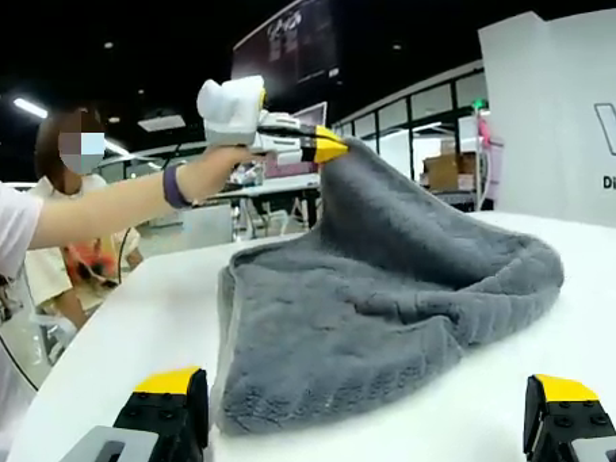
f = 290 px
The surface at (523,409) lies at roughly 0.10 metres from the camera.
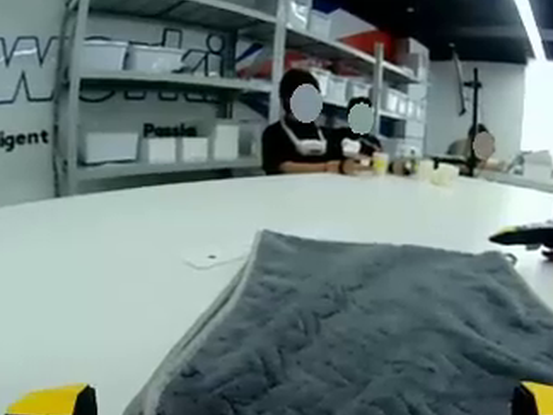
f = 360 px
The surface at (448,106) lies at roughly 5.03 metres from the camera.
